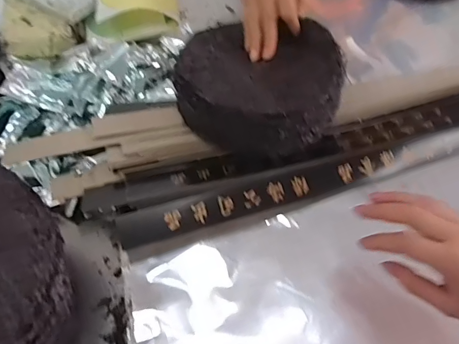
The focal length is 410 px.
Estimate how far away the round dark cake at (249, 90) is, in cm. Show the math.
Endpoints: (173, 82), (344, 82)
Physical span ≈ 22.2 cm
Span in pixels = 344 − 173 = 171 px
Depth = focal length × physical span / span in pixels = 410 × 22.2 / 171 = 53.2 cm
